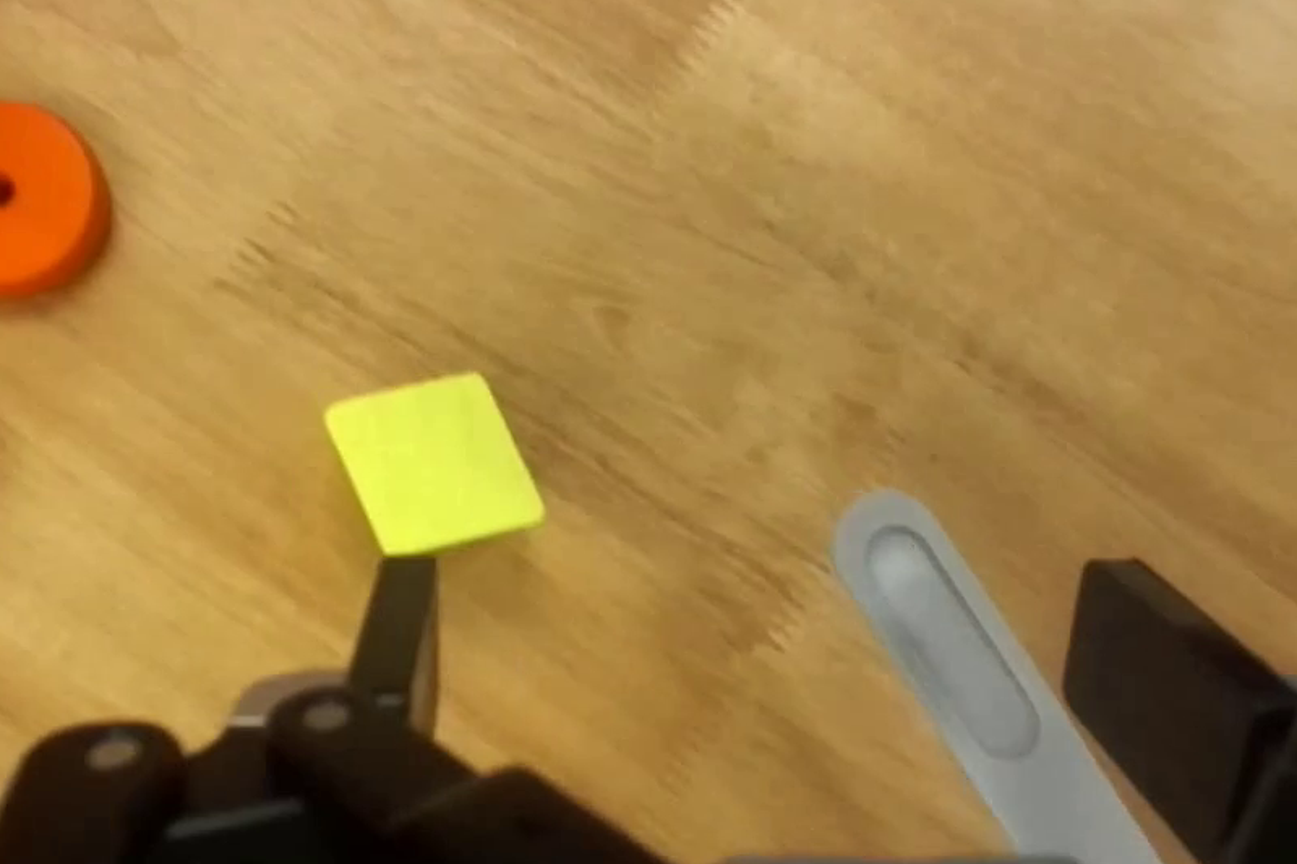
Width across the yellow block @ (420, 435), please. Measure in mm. About 28 millimetres across.
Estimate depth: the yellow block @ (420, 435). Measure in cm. That's 20.5 centimetres.
